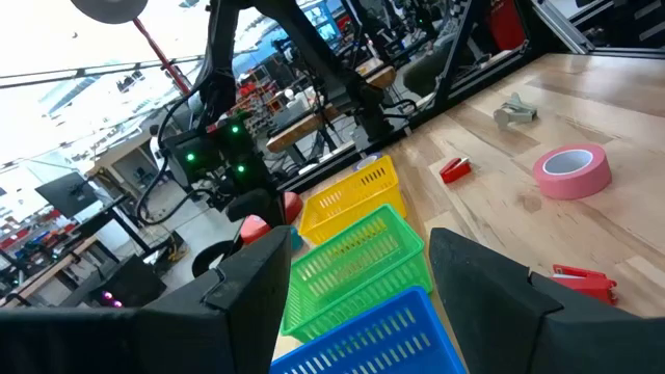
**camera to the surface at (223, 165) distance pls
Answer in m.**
It's roughly 0.543 m from the lens.

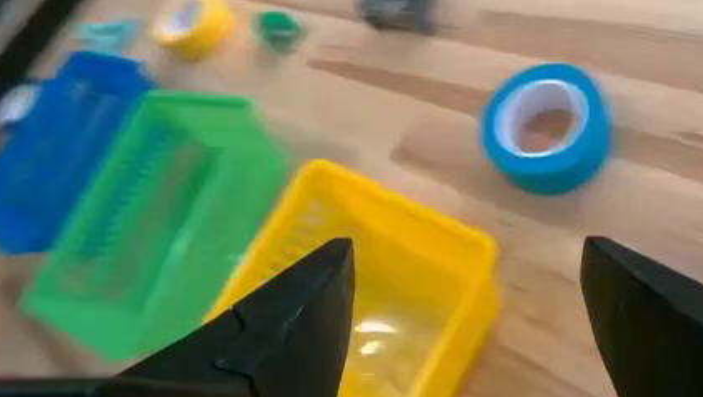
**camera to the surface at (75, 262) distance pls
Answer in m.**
It's roughly 0.365 m from the lens.

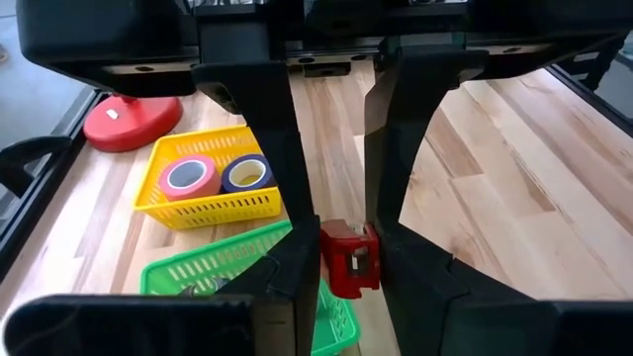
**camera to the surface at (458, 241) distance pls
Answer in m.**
It's roughly 0.313 m from the lens.

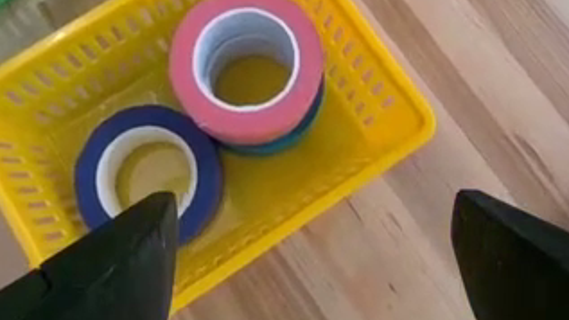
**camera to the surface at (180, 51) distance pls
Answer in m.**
It's roughly 0.225 m from the lens.

